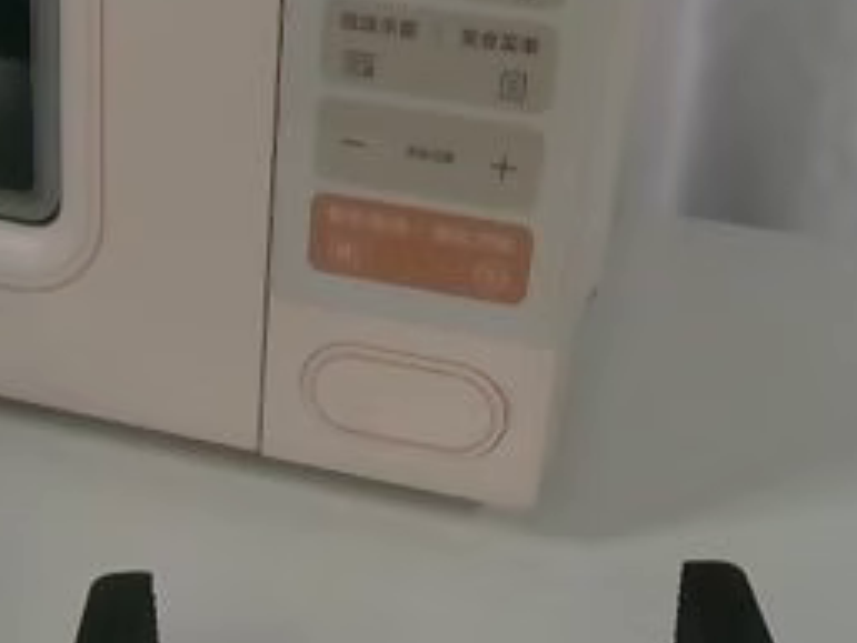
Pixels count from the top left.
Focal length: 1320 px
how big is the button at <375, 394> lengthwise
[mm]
56
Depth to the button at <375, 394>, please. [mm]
361
